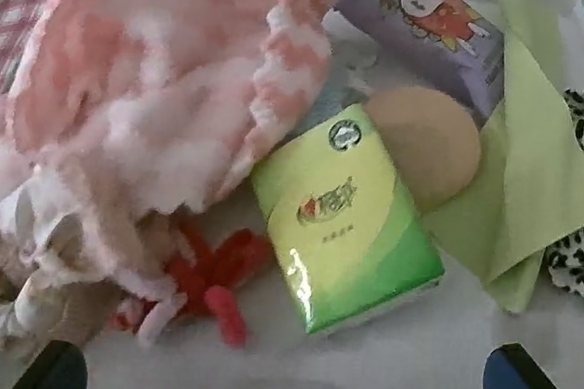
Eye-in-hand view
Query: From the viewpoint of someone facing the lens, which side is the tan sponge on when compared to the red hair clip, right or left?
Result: left
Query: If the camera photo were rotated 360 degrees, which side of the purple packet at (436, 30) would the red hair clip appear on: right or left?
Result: left
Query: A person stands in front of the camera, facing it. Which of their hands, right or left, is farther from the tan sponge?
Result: right
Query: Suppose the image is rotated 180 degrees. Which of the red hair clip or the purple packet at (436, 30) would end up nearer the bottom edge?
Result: the purple packet
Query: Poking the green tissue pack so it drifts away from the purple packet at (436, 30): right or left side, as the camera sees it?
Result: right
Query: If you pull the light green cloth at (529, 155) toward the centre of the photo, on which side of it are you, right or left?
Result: left
